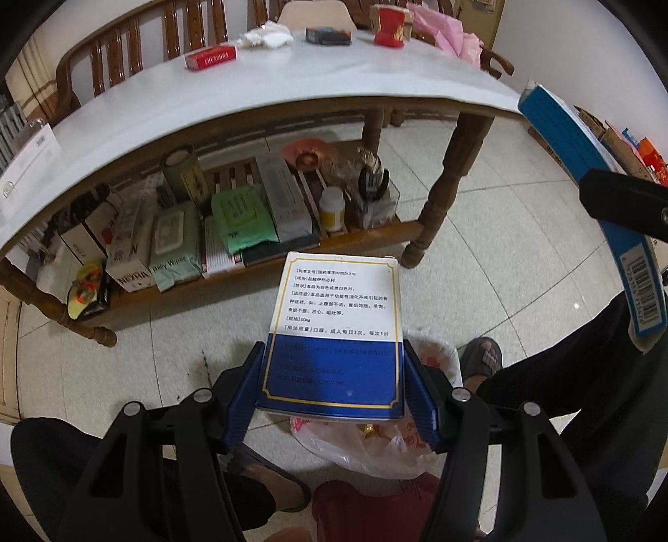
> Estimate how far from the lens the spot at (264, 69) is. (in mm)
Its depth is about 190 mm.
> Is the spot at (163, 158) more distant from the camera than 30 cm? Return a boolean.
true
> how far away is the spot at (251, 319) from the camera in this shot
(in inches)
Somewhere near 24.0 in.
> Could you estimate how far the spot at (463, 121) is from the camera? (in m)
0.316 m or so.
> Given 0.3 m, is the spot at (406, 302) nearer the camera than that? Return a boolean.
false
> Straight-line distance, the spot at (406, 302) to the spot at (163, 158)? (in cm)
About 67.8 cm.
